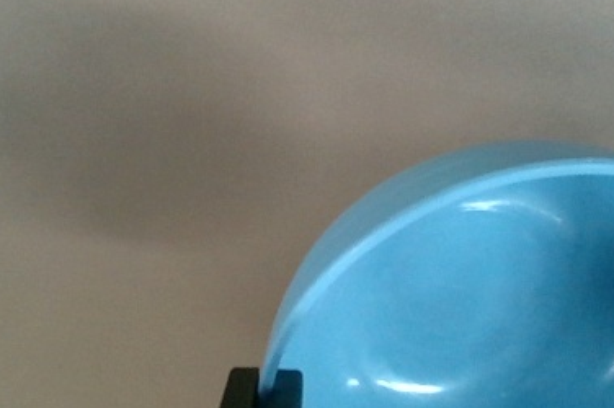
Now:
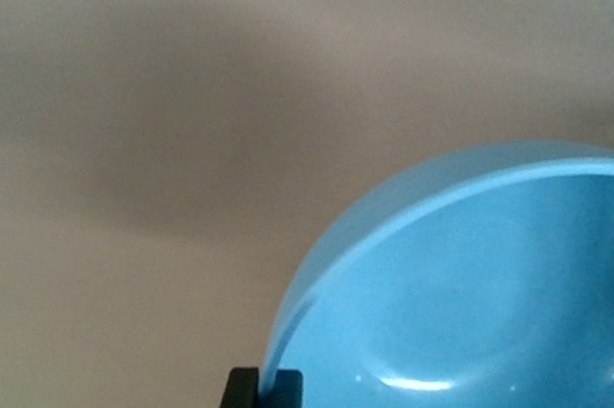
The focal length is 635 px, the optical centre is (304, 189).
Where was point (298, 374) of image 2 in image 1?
on the gripper
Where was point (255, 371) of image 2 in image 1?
on the gripper
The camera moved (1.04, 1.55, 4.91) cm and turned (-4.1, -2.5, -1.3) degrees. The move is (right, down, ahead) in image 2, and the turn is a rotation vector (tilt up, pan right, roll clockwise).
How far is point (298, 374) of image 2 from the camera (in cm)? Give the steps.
Same point in image 1: it moves with the camera, so can't triangulate
Estimated depth: about 15.7 cm
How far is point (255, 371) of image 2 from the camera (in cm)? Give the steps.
Same point in image 1: it moves with the camera, so can't triangulate
Estimated depth: about 15.8 cm
